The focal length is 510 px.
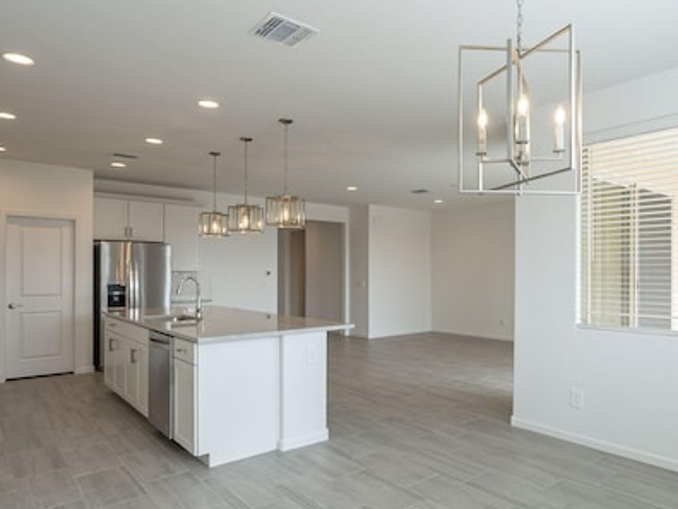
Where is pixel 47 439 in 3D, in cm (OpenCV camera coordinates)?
(-214, 138, 409)

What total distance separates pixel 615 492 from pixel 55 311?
20.2 ft

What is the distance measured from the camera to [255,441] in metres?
3.62

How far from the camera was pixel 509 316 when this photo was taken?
8879mm

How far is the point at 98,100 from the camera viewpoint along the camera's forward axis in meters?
4.11

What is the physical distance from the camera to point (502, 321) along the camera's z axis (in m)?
9.01

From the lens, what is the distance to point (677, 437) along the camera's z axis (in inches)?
117

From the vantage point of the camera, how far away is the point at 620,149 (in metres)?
3.43

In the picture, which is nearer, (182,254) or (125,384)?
(125,384)

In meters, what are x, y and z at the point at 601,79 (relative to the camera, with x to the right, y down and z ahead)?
(1.78, -1.18, 3.30)

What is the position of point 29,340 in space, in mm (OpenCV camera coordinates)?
(-3471, 990, 6340)

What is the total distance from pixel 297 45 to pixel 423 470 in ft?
8.82

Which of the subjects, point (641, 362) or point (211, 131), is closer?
point (641, 362)

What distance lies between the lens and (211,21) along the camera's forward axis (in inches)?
110

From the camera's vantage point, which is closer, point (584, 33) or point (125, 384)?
point (584, 33)

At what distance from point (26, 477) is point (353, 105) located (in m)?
3.30

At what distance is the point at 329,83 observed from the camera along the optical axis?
358 cm

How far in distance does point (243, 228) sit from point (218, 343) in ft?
5.23

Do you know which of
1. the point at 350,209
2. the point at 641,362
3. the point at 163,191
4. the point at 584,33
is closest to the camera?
the point at 584,33

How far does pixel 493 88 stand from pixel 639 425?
2.51 m

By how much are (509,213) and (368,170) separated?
142 inches

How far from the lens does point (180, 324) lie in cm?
408

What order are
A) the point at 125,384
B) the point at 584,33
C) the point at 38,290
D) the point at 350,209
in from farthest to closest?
the point at 350,209, the point at 38,290, the point at 125,384, the point at 584,33
